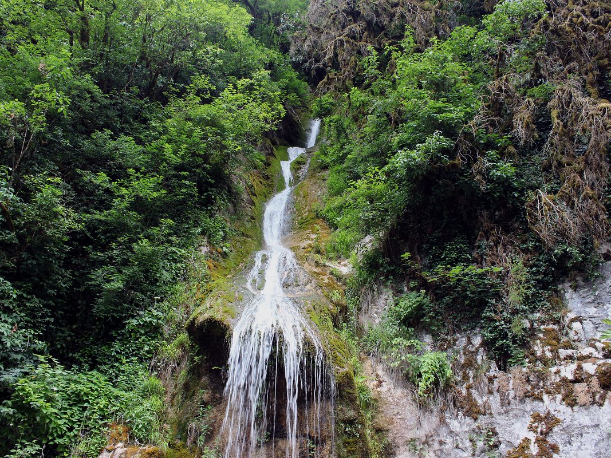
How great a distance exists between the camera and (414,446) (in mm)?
5145

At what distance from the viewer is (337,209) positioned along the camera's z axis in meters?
11.2

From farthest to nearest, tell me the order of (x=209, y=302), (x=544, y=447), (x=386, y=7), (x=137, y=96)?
(x=386, y=7) > (x=137, y=96) > (x=209, y=302) > (x=544, y=447)

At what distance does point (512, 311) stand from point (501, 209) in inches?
81.0

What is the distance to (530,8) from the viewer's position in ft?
23.9

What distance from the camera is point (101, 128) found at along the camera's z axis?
9.45m

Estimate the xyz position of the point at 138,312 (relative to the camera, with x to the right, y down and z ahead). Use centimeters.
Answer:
(-353, 176, 654)

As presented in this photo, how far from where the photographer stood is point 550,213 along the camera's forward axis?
16.7 feet

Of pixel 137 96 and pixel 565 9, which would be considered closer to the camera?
pixel 565 9

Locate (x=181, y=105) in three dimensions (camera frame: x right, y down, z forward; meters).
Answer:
(-4.10, -4.09, 10.25)

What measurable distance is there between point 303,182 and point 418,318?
31.5 ft

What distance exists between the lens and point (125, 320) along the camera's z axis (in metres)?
6.35

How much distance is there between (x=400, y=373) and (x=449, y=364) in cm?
91

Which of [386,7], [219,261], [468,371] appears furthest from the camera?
[386,7]

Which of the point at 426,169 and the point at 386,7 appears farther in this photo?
the point at 386,7

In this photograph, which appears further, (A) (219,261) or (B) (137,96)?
(B) (137,96)

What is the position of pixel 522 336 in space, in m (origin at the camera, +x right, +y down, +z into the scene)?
(3.50, 1.73, 4.95)

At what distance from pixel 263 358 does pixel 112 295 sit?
3475 mm

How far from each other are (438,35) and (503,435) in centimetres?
1375

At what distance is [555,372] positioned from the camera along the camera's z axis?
4485 mm

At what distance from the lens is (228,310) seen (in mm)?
5982

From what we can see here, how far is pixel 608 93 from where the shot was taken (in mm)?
5853

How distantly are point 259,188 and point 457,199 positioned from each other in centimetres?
948
